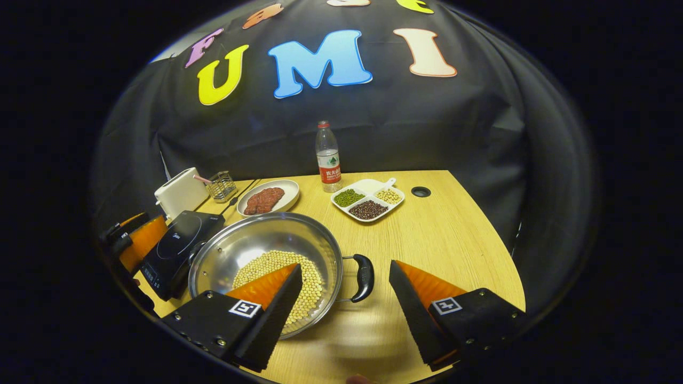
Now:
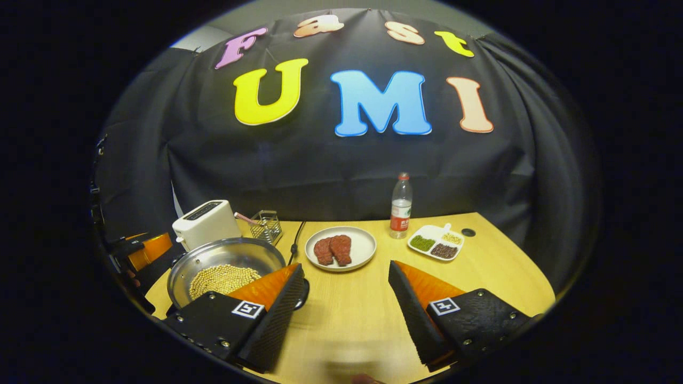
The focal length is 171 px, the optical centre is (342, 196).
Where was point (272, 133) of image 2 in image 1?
[226, 107]
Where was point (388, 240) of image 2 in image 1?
[318, 193]
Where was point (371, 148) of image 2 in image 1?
[309, 104]
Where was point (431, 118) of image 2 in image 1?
[372, 67]
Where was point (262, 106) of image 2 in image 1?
[216, 89]
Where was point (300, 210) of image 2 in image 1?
[254, 169]
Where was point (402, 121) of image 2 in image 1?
[336, 74]
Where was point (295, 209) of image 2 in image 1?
[250, 168]
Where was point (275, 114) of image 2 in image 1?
[225, 92]
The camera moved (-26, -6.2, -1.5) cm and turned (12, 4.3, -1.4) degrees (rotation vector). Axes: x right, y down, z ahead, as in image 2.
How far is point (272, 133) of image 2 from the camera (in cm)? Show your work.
Same point in image 1: (226, 107)
Lens distortion: too large to triangulate
Estimated depth ≈ 58.0 cm
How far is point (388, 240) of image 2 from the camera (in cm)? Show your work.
Same point in image 1: (318, 193)
Lens distortion: too large to triangulate
Estimated depth ≈ 51.8 cm
